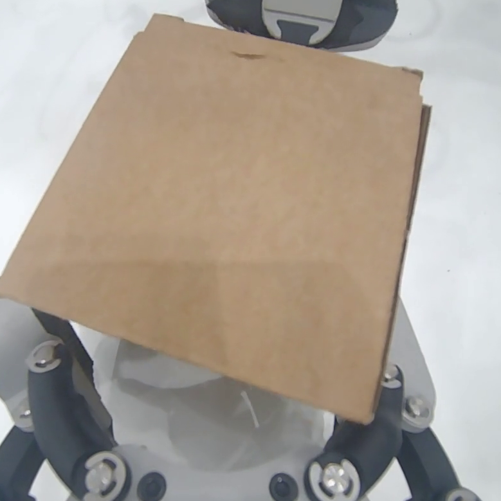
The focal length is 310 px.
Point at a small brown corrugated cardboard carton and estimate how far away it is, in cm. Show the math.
Position in the image: (224, 215)
Edge pixels: (76, 137), (404, 253)
Size in pixels = √((404 - 76)² + (253 - 137)²) = 348 px
Actual size ≈ 8.7 cm
Depth = focal length × actual size / size in pixels = 310 × 8.7 / 348 = 7.8 cm
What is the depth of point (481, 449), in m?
0.12
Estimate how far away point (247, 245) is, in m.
0.07
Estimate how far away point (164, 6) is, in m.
0.21
